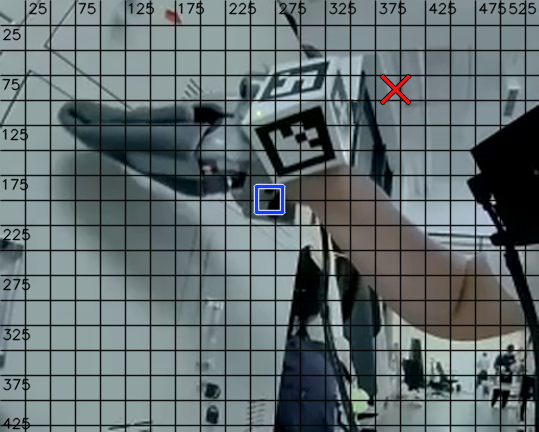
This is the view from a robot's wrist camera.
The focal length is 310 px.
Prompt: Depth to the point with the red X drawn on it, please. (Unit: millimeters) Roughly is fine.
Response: 4917 mm

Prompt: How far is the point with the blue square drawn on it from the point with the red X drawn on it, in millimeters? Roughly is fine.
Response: 5424 mm

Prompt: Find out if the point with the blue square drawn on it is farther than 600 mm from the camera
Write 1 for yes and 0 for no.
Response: 0

